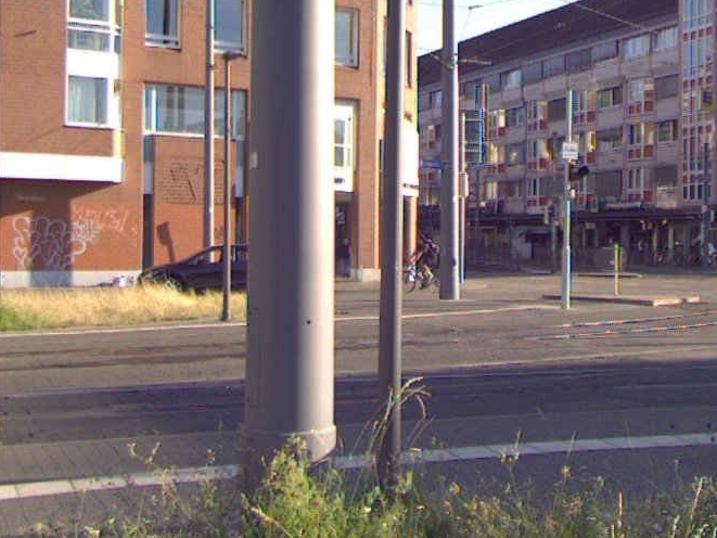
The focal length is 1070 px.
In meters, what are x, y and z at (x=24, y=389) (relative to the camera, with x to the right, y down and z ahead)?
(-3.00, 1.03, 9.80)

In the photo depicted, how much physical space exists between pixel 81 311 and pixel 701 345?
10496mm

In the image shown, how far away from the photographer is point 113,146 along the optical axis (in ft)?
114

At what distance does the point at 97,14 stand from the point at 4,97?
3882 mm

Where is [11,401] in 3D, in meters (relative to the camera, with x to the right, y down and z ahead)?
(-2.87, 1.05, 9.05)

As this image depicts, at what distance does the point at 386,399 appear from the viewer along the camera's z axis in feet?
29.7

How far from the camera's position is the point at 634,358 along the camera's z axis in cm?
1241

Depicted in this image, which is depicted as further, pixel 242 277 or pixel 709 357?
pixel 709 357

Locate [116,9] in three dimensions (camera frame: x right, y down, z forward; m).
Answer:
(-7.93, -8.21, 35.19)

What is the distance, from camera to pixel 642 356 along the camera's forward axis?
12441 millimetres

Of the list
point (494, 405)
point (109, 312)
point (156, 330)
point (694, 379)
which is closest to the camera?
point (494, 405)

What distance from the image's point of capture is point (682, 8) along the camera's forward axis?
225 ft

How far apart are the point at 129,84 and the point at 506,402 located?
1142 inches

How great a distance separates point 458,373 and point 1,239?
26.0m

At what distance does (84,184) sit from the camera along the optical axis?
35.0 meters

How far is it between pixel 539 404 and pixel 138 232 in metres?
28.9

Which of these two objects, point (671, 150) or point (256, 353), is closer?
point (256, 353)

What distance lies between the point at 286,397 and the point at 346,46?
3173 centimetres

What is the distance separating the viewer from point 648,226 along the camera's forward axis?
73093 millimetres

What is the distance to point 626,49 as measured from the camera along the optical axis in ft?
245

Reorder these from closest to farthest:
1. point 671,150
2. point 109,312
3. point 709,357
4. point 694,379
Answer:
1. point 694,379
2. point 709,357
3. point 109,312
4. point 671,150

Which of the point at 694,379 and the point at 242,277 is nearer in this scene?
the point at 242,277

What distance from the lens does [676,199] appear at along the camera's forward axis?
69288mm
